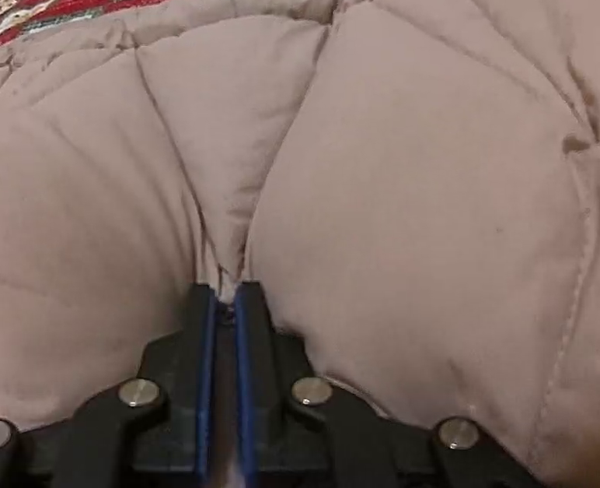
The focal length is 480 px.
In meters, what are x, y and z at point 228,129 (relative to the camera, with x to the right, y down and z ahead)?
(-0.019, -0.031, 0.128)

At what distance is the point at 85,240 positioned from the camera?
0.103m

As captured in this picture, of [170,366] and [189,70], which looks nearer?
[170,366]

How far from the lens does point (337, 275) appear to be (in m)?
0.099

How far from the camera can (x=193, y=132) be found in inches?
5.07

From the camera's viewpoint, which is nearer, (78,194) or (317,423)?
(317,423)

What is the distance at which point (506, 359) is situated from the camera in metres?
0.079

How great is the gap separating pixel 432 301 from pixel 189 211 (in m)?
0.065

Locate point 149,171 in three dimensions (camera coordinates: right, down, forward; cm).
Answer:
(-3.9, -1.8, 12.0)

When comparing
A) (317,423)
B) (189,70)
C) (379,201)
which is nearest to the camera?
(317,423)

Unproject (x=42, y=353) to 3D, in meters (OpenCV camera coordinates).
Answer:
(-0.051, 0.024, 0.086)

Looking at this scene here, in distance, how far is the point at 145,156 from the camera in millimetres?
122

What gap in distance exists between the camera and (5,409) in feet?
0.252

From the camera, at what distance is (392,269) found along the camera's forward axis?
93 mm

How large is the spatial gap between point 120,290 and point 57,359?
0.022 m

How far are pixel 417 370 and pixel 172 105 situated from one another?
10.0cm

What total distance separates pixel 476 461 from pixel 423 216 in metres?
0.049

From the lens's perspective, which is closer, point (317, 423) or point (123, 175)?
point (317, 423)

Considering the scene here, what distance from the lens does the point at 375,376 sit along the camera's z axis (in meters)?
0.090

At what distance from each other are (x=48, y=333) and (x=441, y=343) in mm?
77

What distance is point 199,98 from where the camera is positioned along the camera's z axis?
13.4 centimetres

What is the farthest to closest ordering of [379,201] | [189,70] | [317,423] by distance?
[189,70]
[379,201]
[317,423]

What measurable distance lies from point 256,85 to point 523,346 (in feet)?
0.328
